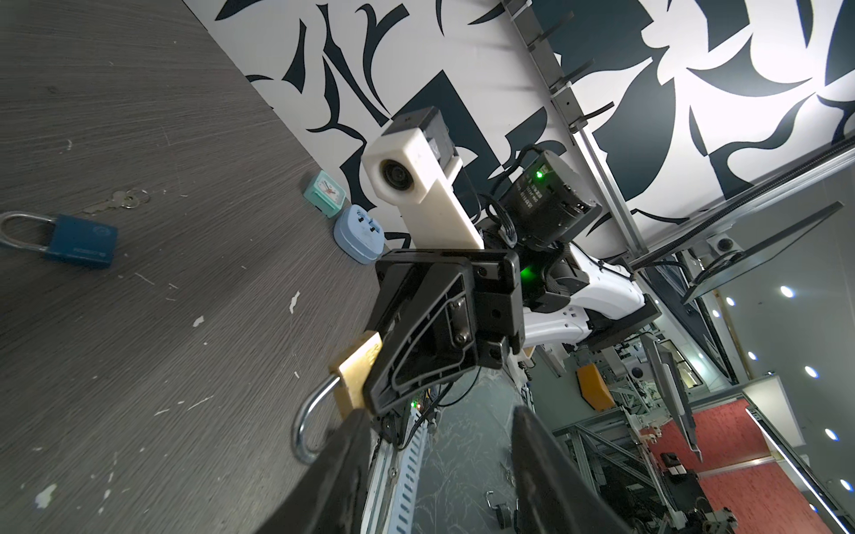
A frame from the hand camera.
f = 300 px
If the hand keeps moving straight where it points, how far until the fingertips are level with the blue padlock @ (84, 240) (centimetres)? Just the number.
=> 16.5
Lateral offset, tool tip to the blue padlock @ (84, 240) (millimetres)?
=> left 286
